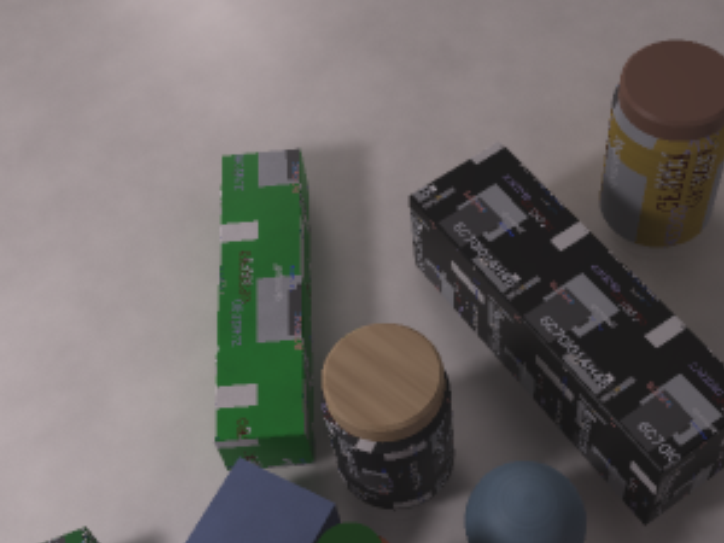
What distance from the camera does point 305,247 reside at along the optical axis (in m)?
0.657

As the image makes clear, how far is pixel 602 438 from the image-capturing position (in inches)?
21.96

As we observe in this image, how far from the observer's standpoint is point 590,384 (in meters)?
0.543

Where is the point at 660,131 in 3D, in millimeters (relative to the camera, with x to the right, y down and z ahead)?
(150, -70, 579)

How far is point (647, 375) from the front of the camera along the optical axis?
543 millimetres

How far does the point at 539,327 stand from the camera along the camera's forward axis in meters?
0.563

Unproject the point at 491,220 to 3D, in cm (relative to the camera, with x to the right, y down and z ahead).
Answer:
(6.8, -2.6, 60.1)

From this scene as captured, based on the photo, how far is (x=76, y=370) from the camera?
0.653 meters

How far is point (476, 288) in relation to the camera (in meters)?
0.600

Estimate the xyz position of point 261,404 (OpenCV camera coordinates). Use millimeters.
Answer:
(-51, 68, 587)

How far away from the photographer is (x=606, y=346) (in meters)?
0.554

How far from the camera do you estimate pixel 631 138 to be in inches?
23.38
